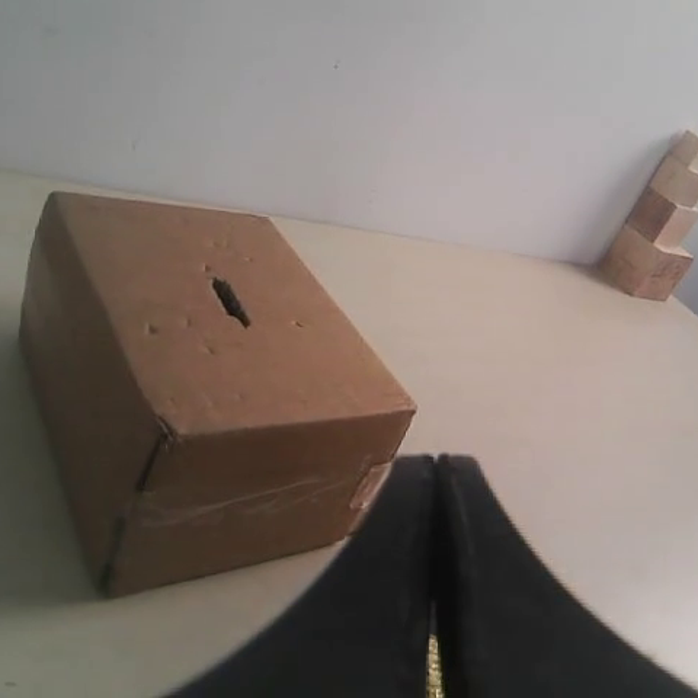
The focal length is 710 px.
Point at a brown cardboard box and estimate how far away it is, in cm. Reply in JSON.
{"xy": [223, 415], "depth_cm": 29.8}
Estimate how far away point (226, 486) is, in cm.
31.4
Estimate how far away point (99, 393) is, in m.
0.320
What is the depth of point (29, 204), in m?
0.565
